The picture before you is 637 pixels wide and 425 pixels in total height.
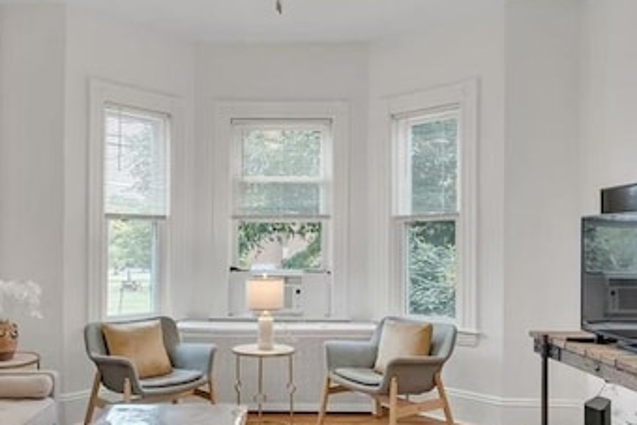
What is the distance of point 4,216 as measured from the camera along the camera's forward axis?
450 cm

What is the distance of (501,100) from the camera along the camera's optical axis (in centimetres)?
477

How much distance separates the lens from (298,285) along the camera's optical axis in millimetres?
5419

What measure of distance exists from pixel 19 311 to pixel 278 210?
2.12 meters

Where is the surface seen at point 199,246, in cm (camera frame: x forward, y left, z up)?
(539, 96, -27)

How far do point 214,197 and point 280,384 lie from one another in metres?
1.57

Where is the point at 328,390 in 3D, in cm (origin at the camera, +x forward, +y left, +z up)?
(464, -7, -123)

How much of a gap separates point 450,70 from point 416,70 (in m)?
0.29

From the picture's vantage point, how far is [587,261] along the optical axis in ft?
11.7

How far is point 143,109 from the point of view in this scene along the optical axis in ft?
16.8

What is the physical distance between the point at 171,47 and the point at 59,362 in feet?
8.39

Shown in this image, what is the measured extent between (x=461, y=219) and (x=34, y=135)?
10.1ft

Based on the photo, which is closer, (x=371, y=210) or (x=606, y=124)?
(x=606, y=124)

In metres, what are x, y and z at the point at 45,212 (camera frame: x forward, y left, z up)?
(4.52, 1.87, 0.00)

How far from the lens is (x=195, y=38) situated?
5371 millimetres

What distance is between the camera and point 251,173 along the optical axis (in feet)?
18.1

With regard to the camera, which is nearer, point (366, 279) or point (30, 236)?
point (30, 236)

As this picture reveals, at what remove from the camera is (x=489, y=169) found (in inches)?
191

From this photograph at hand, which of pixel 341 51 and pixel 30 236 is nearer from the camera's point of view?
pixel 30 236

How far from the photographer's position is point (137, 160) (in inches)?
203

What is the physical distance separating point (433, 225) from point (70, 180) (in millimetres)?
2692
